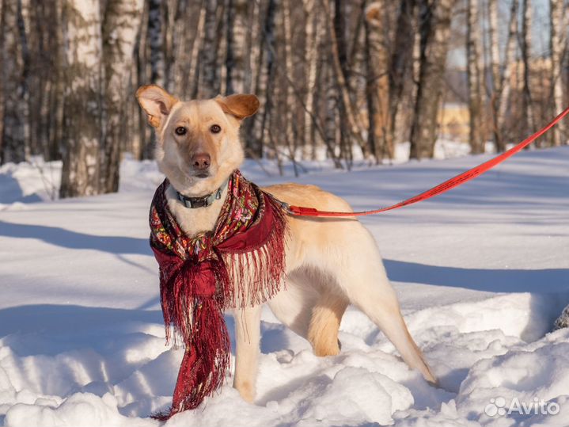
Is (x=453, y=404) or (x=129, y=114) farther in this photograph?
(x=129, y=114)

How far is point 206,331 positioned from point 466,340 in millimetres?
1598

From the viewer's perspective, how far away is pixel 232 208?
3.09 metres

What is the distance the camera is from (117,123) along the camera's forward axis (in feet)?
30.4

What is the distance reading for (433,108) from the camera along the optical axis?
12001 millimetres

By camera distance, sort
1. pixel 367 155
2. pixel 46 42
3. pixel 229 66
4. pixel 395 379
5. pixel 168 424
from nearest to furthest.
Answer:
pixel 168 424 < pixel 395 379 < pixel 367 155 < pixel 229 66 < pixel 46 42

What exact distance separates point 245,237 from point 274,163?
10.9 metres

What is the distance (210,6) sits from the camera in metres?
19.1

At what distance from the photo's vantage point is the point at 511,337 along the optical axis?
13.1 feet

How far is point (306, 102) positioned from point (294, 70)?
5.20 metres

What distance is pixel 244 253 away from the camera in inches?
123

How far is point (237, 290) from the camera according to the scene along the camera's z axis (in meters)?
3.11

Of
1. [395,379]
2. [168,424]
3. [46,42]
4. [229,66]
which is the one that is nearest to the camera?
[168,424]

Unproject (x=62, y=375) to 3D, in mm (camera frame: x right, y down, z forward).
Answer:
(-1085, 792, 3531)

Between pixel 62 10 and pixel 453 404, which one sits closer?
pixel 453 404

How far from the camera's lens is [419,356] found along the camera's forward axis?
3510mm

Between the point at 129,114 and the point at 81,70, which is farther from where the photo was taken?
the point at 129,114

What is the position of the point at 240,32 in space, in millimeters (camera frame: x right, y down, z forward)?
(-957, -3969, 15914)

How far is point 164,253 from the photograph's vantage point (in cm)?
302

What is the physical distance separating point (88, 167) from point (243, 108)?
20.1 feet

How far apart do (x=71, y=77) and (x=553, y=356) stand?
6.96 meters

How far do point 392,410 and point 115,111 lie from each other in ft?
23.3

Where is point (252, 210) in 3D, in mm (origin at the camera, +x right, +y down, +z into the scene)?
(-138, -14, 3146)
